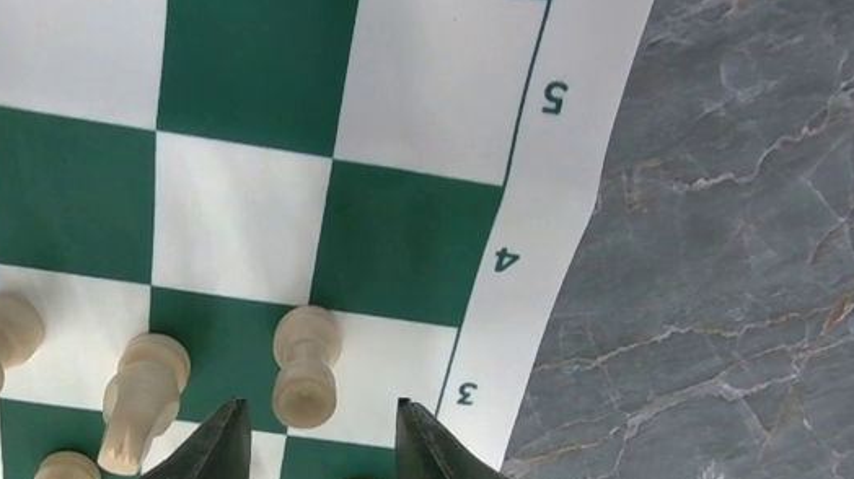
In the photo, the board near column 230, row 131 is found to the left of the gripper.
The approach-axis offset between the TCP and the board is 1.8 inches.
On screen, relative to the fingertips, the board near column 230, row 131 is higher.
